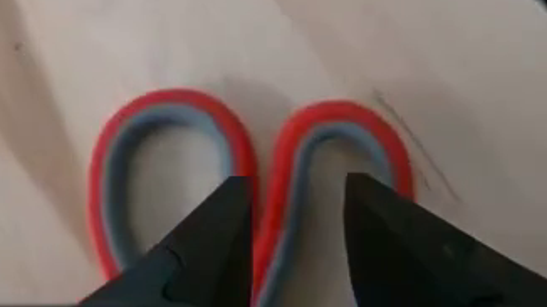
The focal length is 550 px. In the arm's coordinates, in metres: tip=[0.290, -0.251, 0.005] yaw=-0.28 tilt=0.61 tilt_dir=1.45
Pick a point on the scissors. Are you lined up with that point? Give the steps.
Scissors: pixel (329, 119)
Where the gripper would land, going straight down: (309, 207)
Error right in the image ≈ 0.006 m
Error up in the image ≈ 0.020 m
Image right, in the arm's axes = (cos(yaw), sin(yaw)) = (cos(-0.28), sin(-0.28)) = (0.961, -0.276)
Image up, in the arm's axes = (-sin(yaw), cos(yaw)) = (0.276, 0.961)
Move = error right × image right + error up × image up = 0.006 × (0.961, -0.276) + 0.020 × (0.276, 0.961) = (0.011, 0.018) m
Target = tip + move = (0.290, -0.251) + (0.011, 0.018) = (0.301, -0.233) m
Length of the move = √(0.011² + 0.018²) = 0.021 m
Lined up (within 0.02 m)? 0.021 ≥ 0.02, so no
